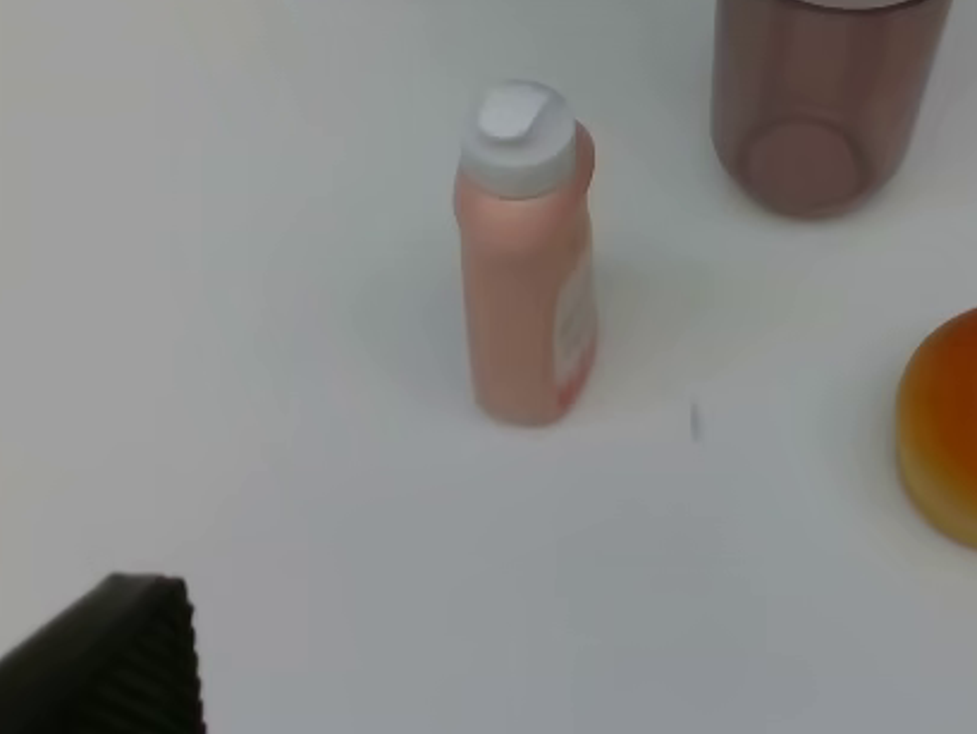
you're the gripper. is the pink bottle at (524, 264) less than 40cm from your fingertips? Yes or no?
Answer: Yes
